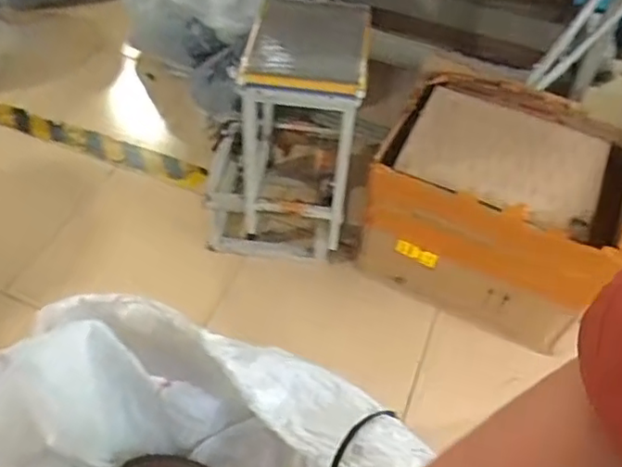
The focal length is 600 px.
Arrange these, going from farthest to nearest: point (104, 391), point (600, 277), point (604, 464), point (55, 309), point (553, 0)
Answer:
point (553, 0) → point (600, 277) → point (55, 309) → point (104, 391) → point (604, 464)

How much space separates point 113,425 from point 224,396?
0.147 metres

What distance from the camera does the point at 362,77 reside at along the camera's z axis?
1.124 meters

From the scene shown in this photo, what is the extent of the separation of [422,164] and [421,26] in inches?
34.14

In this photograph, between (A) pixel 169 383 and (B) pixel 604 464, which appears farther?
(A) pixel 169 383

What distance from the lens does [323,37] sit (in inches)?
51.32

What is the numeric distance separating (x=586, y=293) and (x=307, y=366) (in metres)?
0.682

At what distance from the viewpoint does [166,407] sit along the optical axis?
2.539 ft

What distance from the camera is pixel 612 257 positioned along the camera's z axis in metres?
1.137

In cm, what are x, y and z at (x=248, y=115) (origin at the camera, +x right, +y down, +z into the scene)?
(-12.5, -23.7, 119.2)

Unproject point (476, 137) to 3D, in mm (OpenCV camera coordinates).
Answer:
(376, -218, 1371)

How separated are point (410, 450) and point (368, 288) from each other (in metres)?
0.803

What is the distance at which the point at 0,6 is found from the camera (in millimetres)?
2106

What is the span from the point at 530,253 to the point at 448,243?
171 millimetres

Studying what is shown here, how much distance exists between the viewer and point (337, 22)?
1264mm

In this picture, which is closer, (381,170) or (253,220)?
(381,170)

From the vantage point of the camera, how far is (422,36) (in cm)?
208.6

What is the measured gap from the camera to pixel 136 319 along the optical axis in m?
0.851

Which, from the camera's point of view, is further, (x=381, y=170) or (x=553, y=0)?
(x=553, y=0)

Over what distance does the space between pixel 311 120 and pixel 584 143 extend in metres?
0.633

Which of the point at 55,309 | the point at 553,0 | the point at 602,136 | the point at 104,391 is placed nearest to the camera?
the point at 104,391

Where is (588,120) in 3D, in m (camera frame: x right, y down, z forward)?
(0.635, -0.259, 1.393)

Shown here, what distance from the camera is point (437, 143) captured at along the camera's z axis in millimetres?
1369
